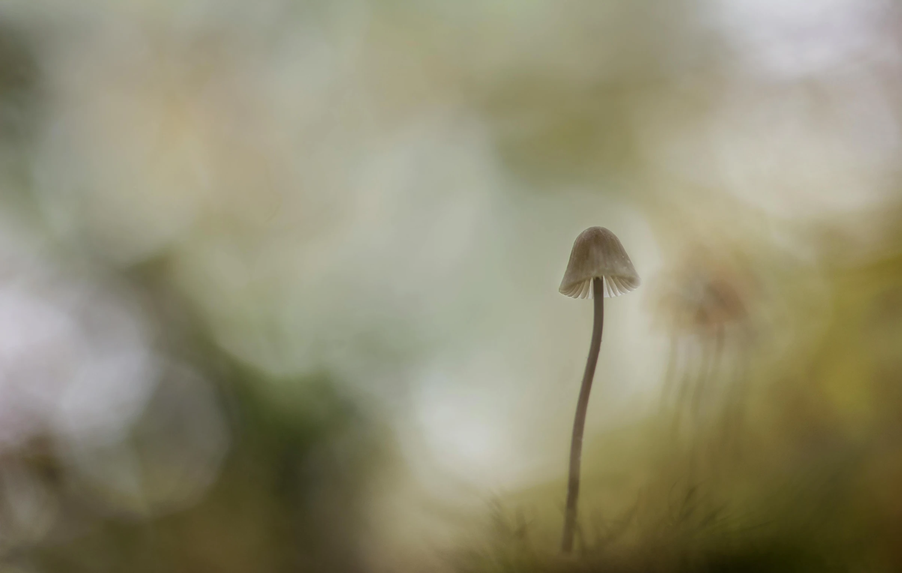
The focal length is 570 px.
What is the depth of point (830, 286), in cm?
10.2
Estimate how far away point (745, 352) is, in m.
0.098
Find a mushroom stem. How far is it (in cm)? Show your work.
Pixel: (580, 421)
Opposite edges: (564, 550), (599, 277)
Span in pixels = √((599 − 564)² + (550 − 277)²) = 275 px
Physical span ≈ 3.7 cm
Distance = focal length × physical span / span in pixels = 570 × 3.7 / 275 = 7.7 cm
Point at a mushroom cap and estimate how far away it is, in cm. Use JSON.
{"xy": [598, 264], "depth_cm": 7.9}
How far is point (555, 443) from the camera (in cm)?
11.2
